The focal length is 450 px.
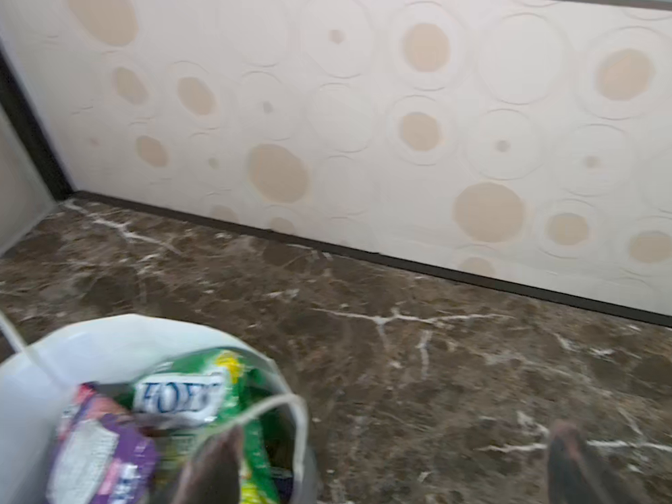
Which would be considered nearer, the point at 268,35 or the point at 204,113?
the point at 268,35

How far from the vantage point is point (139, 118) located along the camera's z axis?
0.745m

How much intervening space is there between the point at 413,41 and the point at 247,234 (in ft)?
1.362

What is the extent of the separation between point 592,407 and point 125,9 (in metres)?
0.771

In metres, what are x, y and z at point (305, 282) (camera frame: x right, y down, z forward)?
(-0.042, 0.039, 0.707)

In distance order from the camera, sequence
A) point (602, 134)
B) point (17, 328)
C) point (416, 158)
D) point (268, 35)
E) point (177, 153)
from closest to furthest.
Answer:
1. point (602, 134)
2. point (268, 35)
3. point (416, 158)
4. point (17, 328)
5. point (177, 153)

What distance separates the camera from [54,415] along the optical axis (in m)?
0.366

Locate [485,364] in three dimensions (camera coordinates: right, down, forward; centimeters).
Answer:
(19.9, 13.5, 59.5)

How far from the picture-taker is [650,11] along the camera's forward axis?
0.395 meters

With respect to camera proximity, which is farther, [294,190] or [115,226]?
[115,226]

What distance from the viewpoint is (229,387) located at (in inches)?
12.28

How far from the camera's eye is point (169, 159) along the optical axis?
78.8 cm

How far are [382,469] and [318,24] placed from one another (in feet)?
1.603

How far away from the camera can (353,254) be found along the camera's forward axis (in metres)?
0.737

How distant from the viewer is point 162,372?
357 mm

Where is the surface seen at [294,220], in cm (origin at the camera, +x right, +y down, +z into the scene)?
(-6.6, -5.5, 78.9)

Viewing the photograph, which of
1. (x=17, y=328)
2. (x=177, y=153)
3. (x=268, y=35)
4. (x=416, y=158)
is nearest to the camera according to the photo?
(x=268, y=35)

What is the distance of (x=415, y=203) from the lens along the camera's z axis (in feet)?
2.213

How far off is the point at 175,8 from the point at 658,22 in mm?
570

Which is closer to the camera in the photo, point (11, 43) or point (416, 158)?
point (416, 158)

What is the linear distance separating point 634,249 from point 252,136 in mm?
575

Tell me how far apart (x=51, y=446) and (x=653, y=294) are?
0.719 meters

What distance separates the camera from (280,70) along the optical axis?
59.8cm
